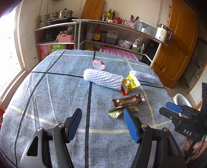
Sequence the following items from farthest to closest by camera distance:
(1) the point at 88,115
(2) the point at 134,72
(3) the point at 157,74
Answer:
(3) the point at 157,74 → (2) the point at 134,72 → (1) the point at 88,115

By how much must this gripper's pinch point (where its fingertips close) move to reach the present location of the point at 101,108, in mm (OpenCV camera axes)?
(-1, 9, 43)

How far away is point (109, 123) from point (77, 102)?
8.4 centimetres

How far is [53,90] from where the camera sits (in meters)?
0.18

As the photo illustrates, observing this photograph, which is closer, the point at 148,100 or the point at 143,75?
the point at 148,100

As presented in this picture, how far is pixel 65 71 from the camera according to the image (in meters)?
0.24

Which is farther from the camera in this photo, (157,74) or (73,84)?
(157,74)

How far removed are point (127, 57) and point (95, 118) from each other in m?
0.96

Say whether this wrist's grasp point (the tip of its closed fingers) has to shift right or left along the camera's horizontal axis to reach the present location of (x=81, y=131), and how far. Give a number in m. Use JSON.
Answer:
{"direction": "left", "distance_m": 0.038}

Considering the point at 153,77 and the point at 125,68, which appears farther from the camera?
the point at 125,68

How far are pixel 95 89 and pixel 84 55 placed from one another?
0.21 metres

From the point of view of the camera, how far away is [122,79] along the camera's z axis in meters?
0.21

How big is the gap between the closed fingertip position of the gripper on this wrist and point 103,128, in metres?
0.04

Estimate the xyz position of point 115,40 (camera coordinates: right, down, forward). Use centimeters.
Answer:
(18.5, -69.7, 98.9)

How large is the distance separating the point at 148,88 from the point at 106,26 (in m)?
1.13

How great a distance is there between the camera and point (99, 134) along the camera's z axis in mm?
133

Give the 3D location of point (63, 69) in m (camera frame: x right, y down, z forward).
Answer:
(-0.135, -0.067, 0.248)

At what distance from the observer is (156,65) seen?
1012 millimetres

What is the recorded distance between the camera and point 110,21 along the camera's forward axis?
79.2 cm

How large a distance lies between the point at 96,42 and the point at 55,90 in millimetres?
1079

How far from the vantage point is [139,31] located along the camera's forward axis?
24.57 inches

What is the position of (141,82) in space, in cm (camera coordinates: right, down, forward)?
(14.7, -2.6, 27.2)

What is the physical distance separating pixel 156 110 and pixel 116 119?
13.0 cm

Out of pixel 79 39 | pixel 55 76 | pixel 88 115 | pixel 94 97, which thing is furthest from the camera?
pixel 79 39

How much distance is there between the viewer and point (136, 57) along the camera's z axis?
1.23m

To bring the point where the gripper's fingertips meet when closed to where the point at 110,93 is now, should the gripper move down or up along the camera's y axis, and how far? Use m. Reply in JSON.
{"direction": "up", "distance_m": 0.023}

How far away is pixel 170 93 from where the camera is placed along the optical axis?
113.5 centimetres
